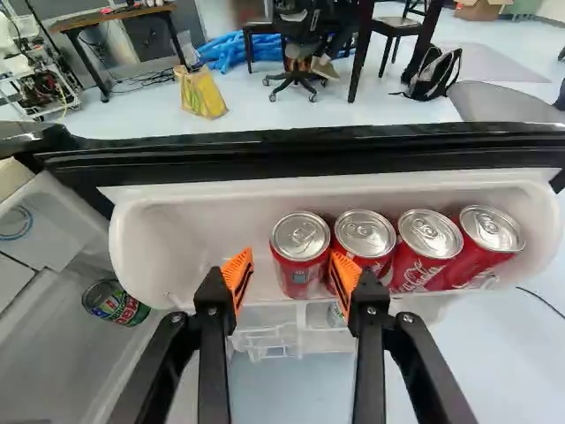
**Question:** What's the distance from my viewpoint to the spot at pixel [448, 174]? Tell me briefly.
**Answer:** It's about 0.176 metres away.

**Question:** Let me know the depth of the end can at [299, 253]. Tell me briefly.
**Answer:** Maybe 0.181 metres.

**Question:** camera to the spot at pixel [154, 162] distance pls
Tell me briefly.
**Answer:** 0.159 metres, roughly.

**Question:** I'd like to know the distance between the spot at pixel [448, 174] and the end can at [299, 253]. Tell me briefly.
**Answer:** I'd say 0.142 metres.

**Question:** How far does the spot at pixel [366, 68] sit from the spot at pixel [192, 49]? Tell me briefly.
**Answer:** ~2.050 metres

